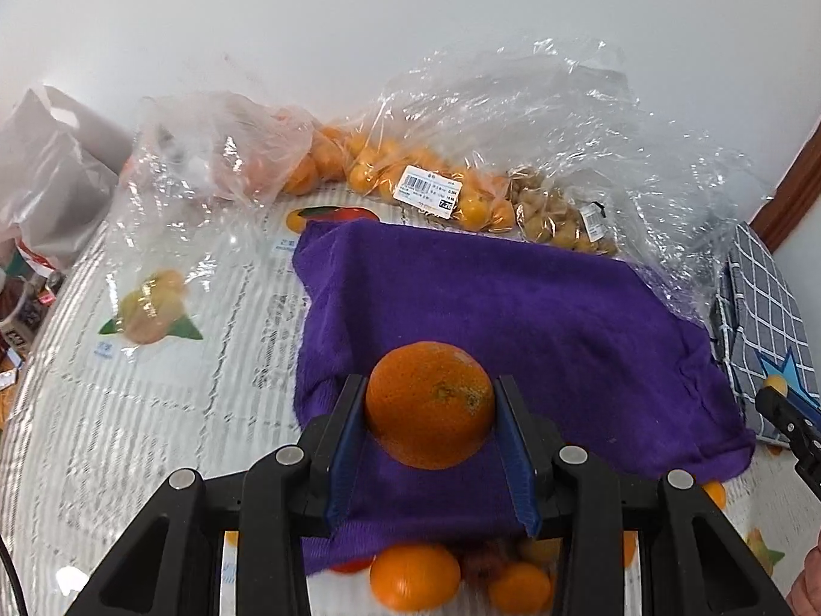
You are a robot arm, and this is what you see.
How much jaw opening does the orange @ column 430, row 409 require?
(A) 2.4 inches (B) 1.5 inches (C) 6.5 inches (D) 4.0 inches
B
the depth at the orange @ column 430, row 409?
(A) 6.9 inches (B) 2.2 inches (C) 3.9 inches (D) 12.2 inches
C
Give me the depth of the purple towel.
(A) 10.3 inches (B) 21.7 inches (C) 4.9 inches
A
